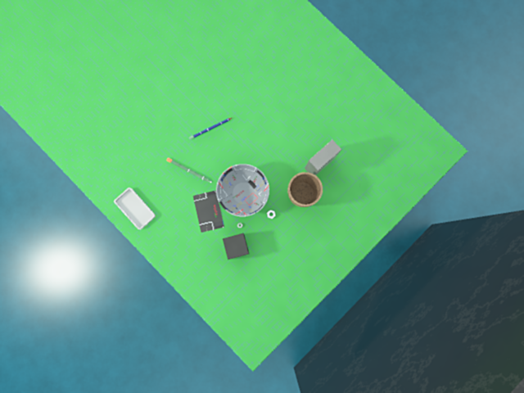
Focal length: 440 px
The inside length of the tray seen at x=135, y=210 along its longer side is 83 millimetres.
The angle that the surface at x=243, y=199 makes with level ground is 2°.
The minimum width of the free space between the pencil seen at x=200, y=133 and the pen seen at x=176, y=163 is 60 millimetres.
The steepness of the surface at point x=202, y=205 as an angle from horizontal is 0°.
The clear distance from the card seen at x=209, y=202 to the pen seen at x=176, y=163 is 18 millimetres.
